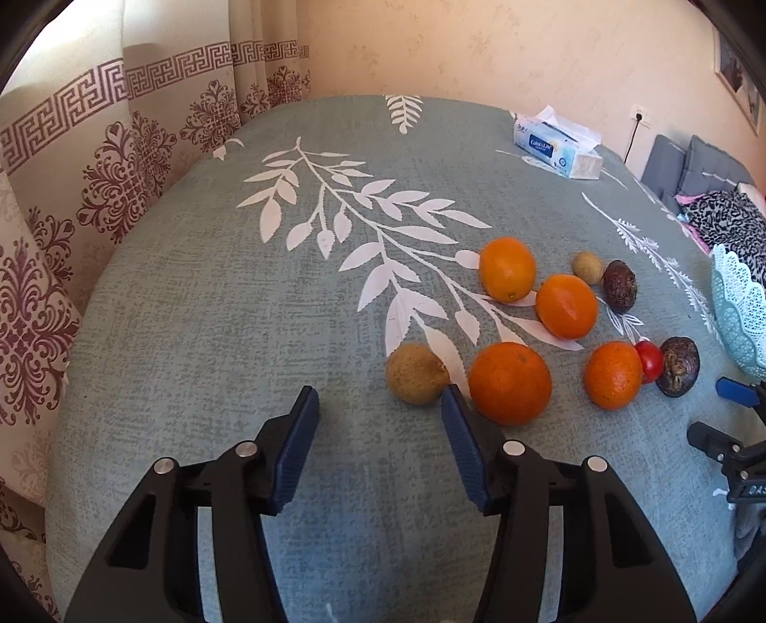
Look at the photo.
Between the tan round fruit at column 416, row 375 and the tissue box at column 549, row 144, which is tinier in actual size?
The tan round fruit
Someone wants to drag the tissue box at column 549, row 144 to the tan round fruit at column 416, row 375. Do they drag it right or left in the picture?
Left
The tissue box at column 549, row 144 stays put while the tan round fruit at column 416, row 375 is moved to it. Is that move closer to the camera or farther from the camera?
Farther
